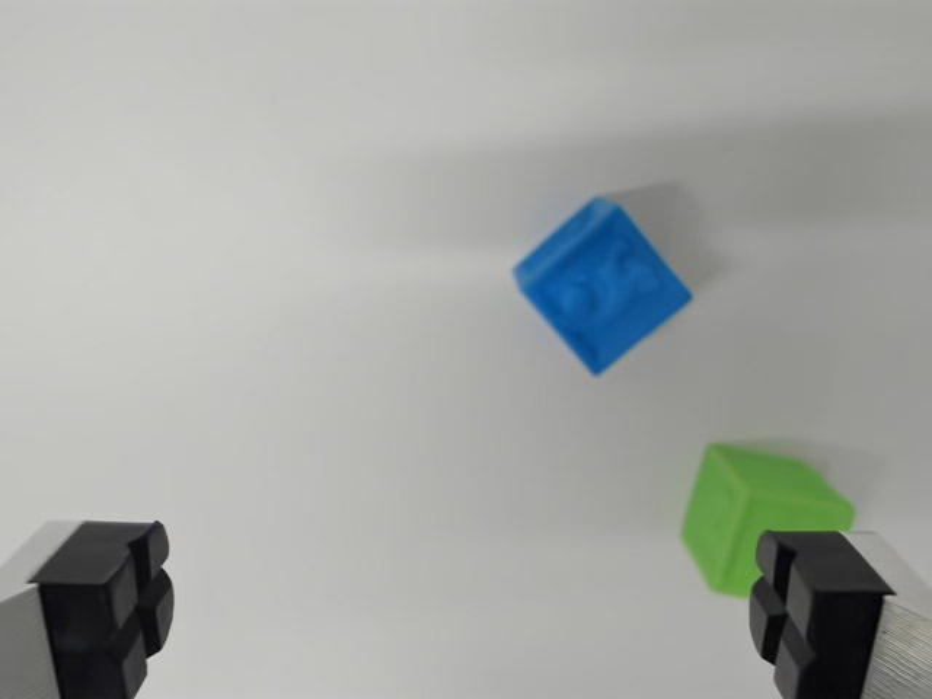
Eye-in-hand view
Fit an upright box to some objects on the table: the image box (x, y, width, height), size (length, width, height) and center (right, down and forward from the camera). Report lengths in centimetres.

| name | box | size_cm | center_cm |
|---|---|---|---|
| blue cube | [514, 198, 178, 176] | [5.8, 5.4, 5.0] | [5.9, -3.2, 33.9] |
| green cube | [682, 444, 173, 153] | [5.7, 5.6, 5.4] | [14.5, 8.4, 36.6] |

